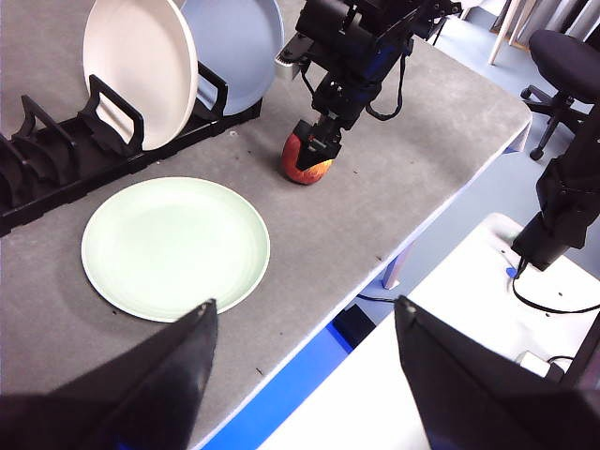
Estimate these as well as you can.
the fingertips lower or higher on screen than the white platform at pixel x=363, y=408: Higher.
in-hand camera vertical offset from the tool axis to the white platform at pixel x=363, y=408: Down: 25.8 cm.
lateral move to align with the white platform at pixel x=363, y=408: Right: 5.8 cm.
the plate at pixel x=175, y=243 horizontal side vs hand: Left.
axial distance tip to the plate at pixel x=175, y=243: 34.4 cm.
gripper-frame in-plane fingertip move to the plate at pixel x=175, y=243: Left: 15.3 cm; down: 12.2 cm.
